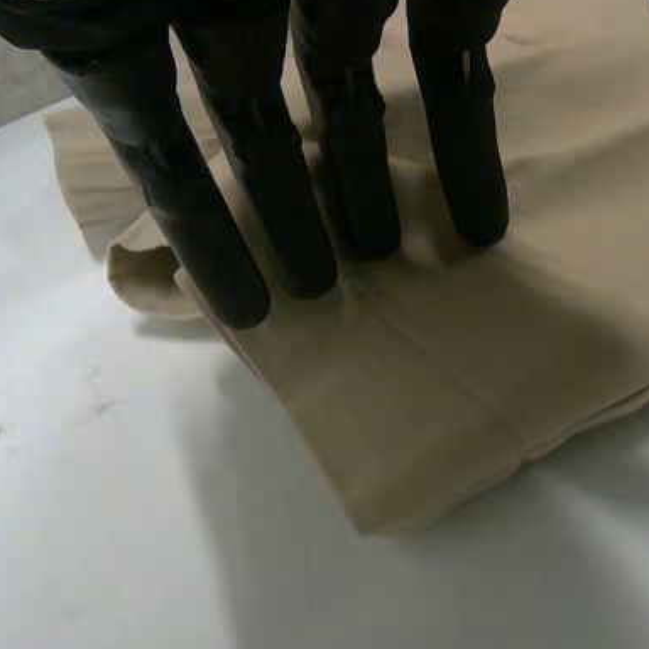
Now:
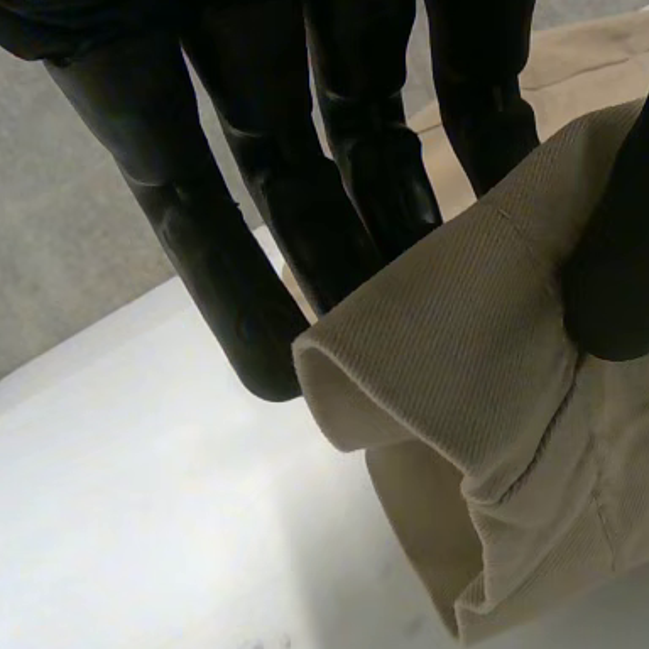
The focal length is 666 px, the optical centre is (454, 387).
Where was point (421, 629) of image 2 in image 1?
[110, 413]
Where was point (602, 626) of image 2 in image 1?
[245, 402]
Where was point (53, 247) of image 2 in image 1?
out of view
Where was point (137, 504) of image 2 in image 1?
out of view
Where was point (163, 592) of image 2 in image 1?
out of view
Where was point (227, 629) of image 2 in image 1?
out of view
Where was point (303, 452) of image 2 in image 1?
[55, 289]
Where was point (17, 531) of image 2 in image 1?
out of view
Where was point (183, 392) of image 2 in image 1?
out of view
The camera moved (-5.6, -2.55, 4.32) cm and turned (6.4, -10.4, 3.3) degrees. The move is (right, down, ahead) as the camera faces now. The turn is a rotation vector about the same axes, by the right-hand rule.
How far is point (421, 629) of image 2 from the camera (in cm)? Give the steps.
Match in image 1: (110, 413)
Lens distortion: small
Corrected for the turn = (110, 413) rotated by (-6.4, 10.4, -3.3) degrees = (252, 499)
Shift in x = 252 - 421 = -169 px
Pixels from centre = 252 - 454 = -202 px
Depth = (focal length × move right - pixels from centre × move ahead) / shift = (666 × (-5.6) - (-202) × 4.32) / (-169) = (-3729.6 - (-872.64)) / (-169) = -2856.96 / (-169) = 16.9 cm
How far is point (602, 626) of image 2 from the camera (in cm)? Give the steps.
Match in image 1: (245, 402)
Lens distortion: small
Corrected for the turn = (245, 402) rotated by (-6.4, 10.4, -3.3) degrees = (374, 483)
Shift in x = 374 - 602 = -228 px
Pixels from centre = 374 - 454 = -80 px
Depth = (focal length × move right - pixels from centre × move ahead) / shift = (666 × (-5.6) - (-80) × 4.32) / (-228) = (-3729.6 - (-345.6)) / (-228) = -3384 / (-228) = 14.8 cm
